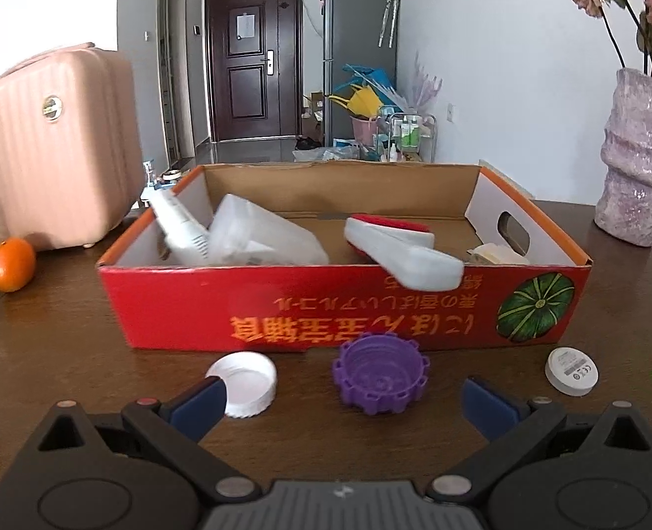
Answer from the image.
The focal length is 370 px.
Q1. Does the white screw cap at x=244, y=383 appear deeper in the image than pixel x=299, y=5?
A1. No.

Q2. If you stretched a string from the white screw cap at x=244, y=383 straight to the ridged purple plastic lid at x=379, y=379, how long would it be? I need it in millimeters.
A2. 78mm.

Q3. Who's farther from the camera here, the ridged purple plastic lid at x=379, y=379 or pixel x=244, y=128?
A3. Pixel x=244, y=128.

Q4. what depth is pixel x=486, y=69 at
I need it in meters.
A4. 1.206m.

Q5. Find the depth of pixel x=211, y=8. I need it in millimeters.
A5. 3556mm.

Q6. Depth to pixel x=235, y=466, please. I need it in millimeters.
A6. 168mm.

